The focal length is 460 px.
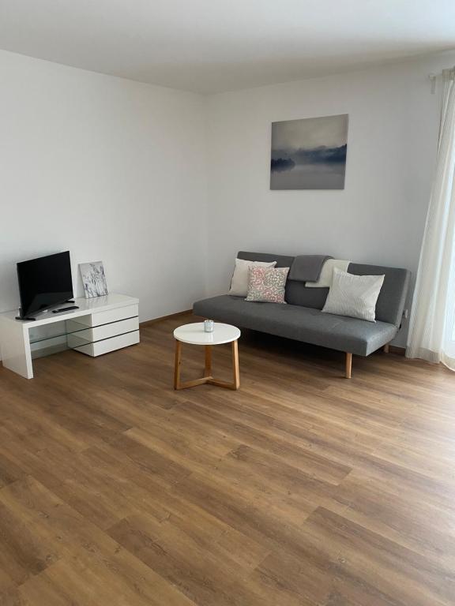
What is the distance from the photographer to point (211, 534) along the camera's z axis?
205 cm

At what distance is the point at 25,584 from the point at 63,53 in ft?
12.0

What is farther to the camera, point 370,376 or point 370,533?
point 370,376

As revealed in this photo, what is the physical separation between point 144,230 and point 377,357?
272 cm

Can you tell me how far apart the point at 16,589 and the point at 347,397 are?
2.41 metres

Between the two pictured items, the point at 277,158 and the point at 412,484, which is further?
the point at 277,158

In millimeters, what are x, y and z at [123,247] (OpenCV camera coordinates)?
(-1084, -581, 4816)

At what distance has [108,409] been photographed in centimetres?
323

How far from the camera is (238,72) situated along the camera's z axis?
4.26 meters

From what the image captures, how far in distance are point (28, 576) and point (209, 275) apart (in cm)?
429

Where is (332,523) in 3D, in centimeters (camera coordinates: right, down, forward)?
(48, 102, 212)

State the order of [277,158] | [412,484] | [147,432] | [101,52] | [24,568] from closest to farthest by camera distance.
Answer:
[24,568] < [412,484] < [147,432] < [101,52] < [277,158]

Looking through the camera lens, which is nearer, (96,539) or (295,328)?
(96,539)

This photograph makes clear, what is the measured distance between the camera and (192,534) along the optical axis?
2049 millimetres

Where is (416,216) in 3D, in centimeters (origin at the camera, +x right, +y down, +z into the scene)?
(165, -76, 404)

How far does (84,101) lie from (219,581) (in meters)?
4.03

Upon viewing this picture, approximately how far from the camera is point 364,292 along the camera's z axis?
397 centimetres

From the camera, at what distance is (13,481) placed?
2.42 metres

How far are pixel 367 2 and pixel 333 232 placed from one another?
2200 mm

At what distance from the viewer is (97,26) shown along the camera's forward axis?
10.0 ft

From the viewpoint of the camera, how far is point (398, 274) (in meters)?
4.00

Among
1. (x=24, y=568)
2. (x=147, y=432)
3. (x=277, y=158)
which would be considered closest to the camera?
(x=24, y=568)

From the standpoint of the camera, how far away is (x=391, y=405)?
3.30 m
